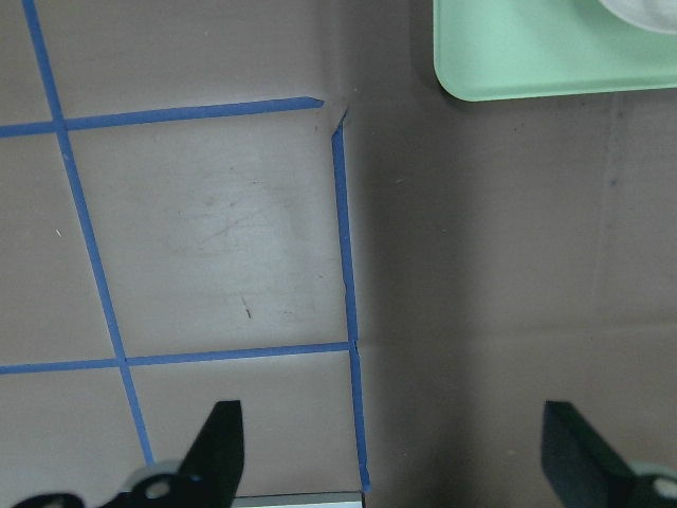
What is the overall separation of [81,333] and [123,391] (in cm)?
7.5

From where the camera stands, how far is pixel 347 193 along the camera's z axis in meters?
0.449

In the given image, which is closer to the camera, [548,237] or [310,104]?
[310,104]

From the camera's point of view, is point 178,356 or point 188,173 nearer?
point 188,173

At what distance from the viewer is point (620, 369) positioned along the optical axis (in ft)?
1.671

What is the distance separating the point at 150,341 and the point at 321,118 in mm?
282

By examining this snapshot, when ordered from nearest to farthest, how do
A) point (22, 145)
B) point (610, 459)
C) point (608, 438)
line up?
point (610, 459) → point (22, 145) → point (608, 438)

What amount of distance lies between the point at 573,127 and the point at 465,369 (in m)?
0.257

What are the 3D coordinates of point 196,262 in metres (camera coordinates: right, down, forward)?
(-0.141, 0.009, 0.471)

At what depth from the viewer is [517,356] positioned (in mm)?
504

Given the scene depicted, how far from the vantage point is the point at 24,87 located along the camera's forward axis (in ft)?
1.375

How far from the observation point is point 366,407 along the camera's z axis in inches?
20.68

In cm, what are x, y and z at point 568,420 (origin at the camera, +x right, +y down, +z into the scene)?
(6.1, 4.5, 13.1)

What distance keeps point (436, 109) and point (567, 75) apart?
113 millimetres

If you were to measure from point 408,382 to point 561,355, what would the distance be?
159mm

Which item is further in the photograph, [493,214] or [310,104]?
[493,214]

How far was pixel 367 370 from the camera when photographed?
0.510 metres

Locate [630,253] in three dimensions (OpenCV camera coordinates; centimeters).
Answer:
(27.5, 0.0, 46.7)

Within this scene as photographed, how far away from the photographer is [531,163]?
0.440 meters

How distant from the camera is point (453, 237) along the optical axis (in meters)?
0.463

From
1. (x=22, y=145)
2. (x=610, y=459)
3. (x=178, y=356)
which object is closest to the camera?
(x=610, y=459)

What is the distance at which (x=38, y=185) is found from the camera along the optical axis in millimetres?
447

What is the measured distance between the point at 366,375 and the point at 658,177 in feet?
1.099
